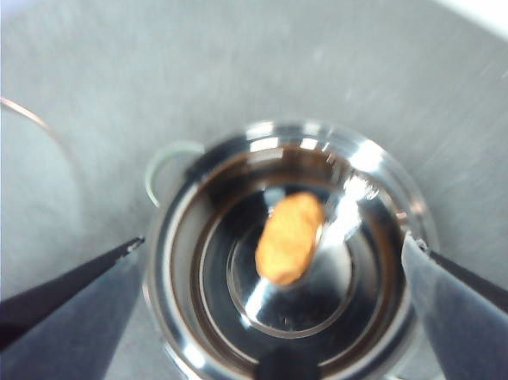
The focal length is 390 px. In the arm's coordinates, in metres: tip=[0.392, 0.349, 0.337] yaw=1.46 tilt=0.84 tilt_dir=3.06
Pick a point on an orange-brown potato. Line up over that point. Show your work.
Orange-brown potato: pixel (286, 247)
Going straight down, the gripper lands at: (289, 325)
Error right in the picture ~ -0.003 m
Error up in the picture ~ 0.061 m
Picture right, in the arm's axes = (cos(yaw), sin(yaw)) = (cos(1.46), sin(1.46)) = (0.111, 0.994)
Picture up, in the arm's axes = (-sin(yaw), cos(yaw)) = (-0.994, 0.111)
Move = error right * picture right + error up * picture up = -0.003 * (0.111, 0.994) + 0.061 * (-0.994, 0.111) = (-0.061, 0.004) m
New position = tip + move = (0.392, 0.349) + (-0.061, 0.004) = (0.331, 0.353) m
Length of the move = sqrt((-0.061)**2 + 0.004**2) = 0.061 m
Lined up before moving (within 0.02 m)? 0.061 >= 0.02, so no
